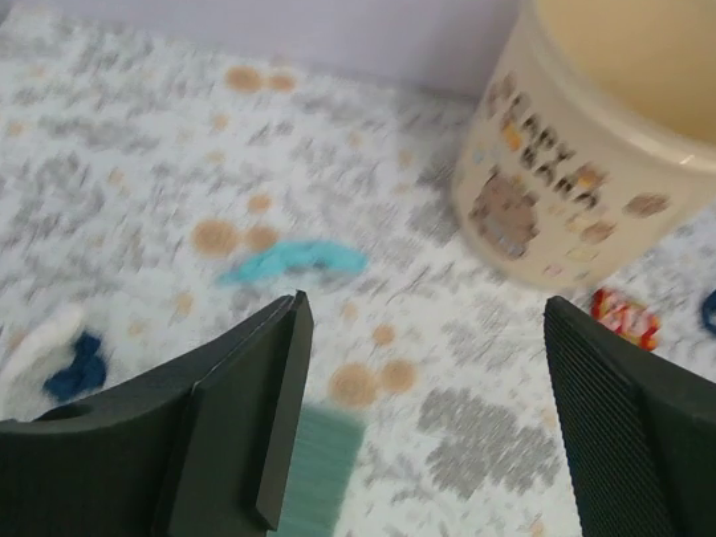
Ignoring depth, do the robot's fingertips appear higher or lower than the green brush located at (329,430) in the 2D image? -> The robot's fingertips are higher in the 2D image.
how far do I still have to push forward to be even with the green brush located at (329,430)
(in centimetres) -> Something like 8.5 centimetres.
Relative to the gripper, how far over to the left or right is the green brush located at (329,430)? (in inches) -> Best guess: 3.1 inches left.
